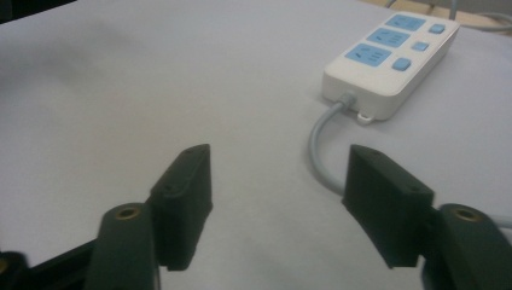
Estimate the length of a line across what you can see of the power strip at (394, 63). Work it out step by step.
Actual size ≈ 7.3 cm
Edge pixels: (364, 37), (418, 84)
Apparent size = sqrt((418 - 364)^2 + (84 - 37)^2) = 72 px
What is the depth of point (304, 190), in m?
0.197
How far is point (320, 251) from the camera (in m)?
0.167
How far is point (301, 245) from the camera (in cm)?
17.0
